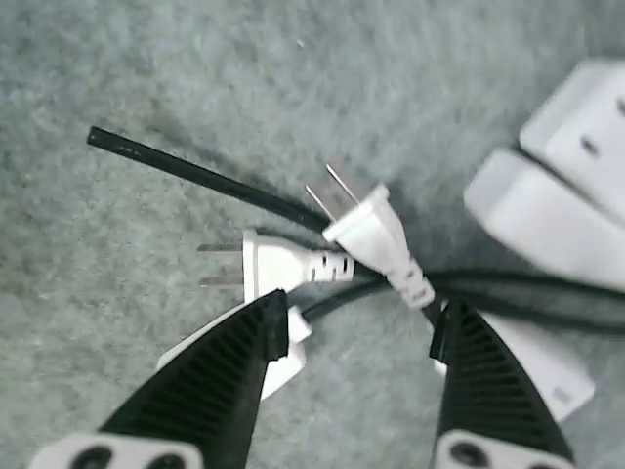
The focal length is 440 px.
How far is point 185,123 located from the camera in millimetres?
147

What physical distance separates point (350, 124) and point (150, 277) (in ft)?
0.309

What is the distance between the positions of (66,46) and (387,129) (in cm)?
10.4

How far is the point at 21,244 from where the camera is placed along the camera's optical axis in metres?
0.166

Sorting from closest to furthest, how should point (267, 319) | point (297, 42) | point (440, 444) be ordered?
point (440, 444), point (267, 319), point (297, 42)

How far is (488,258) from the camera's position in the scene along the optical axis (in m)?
0.164

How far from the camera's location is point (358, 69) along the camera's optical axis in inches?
5.47

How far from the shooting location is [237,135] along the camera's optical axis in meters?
0.149

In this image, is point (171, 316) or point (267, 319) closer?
point (267, 319)

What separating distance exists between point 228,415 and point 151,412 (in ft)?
0.048

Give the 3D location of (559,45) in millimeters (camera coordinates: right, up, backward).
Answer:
(76, 56, -134)

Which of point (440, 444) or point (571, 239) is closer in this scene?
point (440, 444)

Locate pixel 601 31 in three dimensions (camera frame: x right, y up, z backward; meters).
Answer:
(0.087, 0.059, -0.132)

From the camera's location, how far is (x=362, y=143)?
0.485 feet

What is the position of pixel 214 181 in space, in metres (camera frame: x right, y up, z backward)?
(-0.031, 0.016, -0.144)

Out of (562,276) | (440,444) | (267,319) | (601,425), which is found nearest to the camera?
(440,444)

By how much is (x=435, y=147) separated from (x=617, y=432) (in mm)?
167

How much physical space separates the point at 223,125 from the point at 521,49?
9.6cm

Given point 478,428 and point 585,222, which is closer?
point 478,428

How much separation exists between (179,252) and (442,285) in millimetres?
99

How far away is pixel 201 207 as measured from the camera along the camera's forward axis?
6.28 inches

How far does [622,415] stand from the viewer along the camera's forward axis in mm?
198

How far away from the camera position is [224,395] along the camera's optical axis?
0.092m
